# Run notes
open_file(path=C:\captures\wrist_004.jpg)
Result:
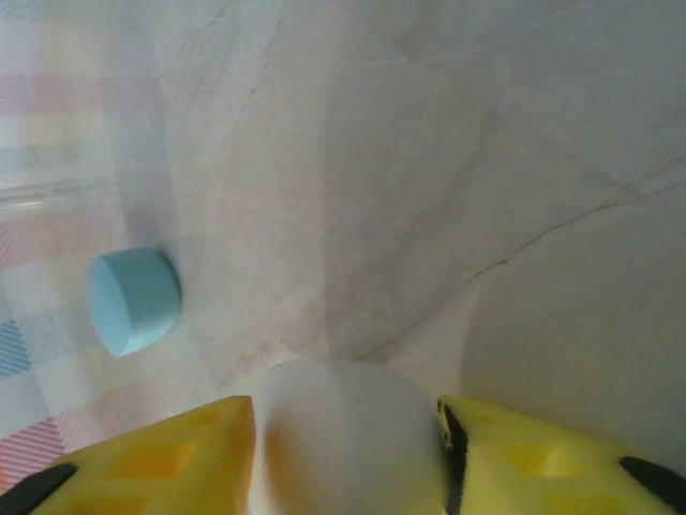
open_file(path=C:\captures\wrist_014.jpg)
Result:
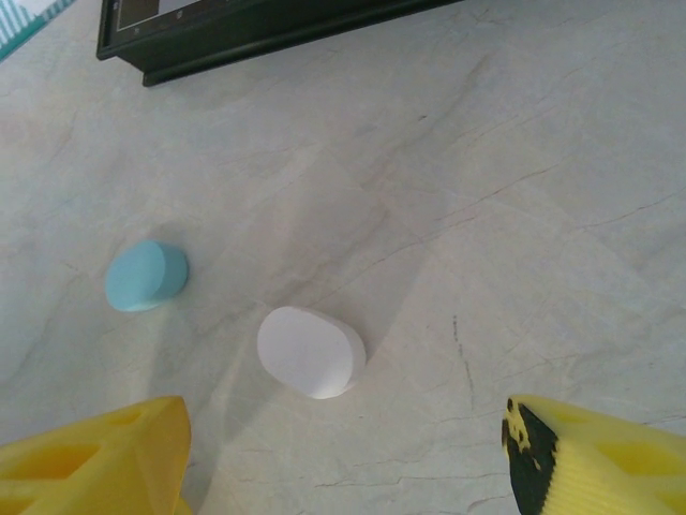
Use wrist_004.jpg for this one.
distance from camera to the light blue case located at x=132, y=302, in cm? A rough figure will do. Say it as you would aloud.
sixteen centimetres
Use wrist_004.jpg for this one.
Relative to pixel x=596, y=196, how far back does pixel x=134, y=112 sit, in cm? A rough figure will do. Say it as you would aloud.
ten centimetres
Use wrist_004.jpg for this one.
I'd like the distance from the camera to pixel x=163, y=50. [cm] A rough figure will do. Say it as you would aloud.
fourteen centimetres
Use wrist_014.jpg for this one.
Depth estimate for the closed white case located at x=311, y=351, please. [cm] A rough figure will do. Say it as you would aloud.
twenty-two centimetres
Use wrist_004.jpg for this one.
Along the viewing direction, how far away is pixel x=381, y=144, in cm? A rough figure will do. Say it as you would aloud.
nine centimetres
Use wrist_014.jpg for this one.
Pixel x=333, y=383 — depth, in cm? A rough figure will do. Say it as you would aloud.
twenty-one centimetres
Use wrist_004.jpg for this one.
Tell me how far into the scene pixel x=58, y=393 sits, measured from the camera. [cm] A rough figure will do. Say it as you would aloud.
fifty-three centimetres
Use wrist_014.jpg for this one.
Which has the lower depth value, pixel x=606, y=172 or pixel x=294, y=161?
pixel x=606, y=172
